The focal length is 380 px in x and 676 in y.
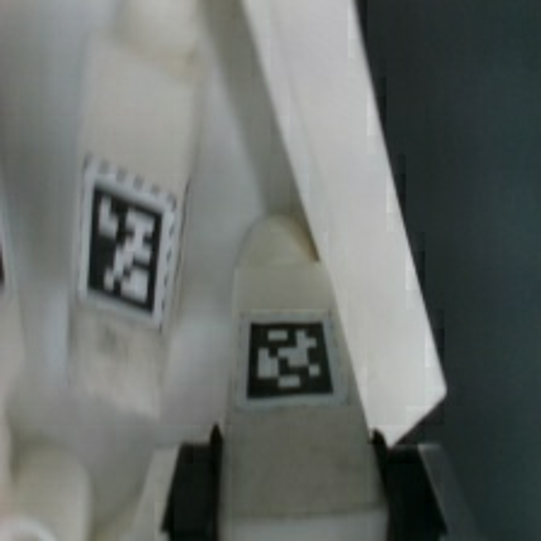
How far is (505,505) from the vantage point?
0.198 meters

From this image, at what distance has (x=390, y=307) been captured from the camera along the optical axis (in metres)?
0.133

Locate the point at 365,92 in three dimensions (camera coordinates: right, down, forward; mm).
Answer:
(28, -29, 115)

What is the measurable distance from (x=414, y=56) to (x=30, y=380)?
0.171 meters

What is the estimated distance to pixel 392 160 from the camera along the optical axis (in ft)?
0.494

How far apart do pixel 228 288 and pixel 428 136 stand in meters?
0.086

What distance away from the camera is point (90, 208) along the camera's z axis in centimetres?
11.5

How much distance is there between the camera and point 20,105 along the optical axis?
136mm

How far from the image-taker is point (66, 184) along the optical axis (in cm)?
14.3

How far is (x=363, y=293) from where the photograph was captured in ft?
0.431

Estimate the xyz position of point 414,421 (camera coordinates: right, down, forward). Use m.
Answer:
(0.053, 0.033, 0.145)

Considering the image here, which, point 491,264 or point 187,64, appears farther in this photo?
point 491,264

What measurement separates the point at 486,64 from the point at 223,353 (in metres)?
0.122

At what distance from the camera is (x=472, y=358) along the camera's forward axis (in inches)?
6.88

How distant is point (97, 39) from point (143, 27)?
0.041ft

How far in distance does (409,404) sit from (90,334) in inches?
4.45

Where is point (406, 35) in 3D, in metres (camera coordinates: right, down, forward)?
(0.048, -0.048, 0.140)

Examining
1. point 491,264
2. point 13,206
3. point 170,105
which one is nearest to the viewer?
point 170,105

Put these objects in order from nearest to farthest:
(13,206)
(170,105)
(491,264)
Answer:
(170,105), (13,206), (491,264)

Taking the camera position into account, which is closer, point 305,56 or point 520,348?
point 305,56

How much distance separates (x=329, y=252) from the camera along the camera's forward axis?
12.7 cm

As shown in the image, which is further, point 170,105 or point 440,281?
point 440,281

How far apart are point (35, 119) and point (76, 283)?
43 mm
